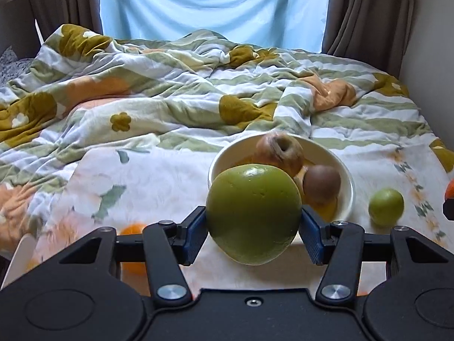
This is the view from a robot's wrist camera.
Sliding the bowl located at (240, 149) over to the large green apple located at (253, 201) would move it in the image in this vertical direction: down.
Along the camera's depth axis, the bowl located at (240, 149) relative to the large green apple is farther.
